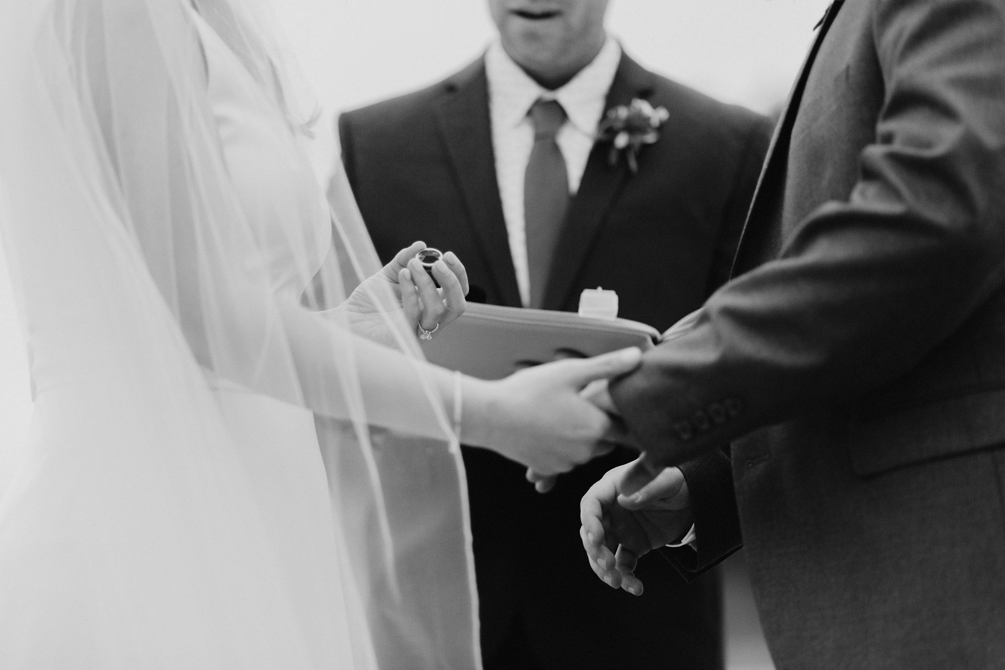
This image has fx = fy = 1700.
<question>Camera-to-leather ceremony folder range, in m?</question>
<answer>1.78 metres.</answer>
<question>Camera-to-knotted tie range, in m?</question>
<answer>2.04 metres.</answer>
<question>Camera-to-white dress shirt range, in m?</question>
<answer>2.09 metres.</answer>
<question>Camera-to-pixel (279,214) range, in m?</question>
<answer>1.57 metres.</answer>
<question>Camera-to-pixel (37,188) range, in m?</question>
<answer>1.50 metres.</answer>
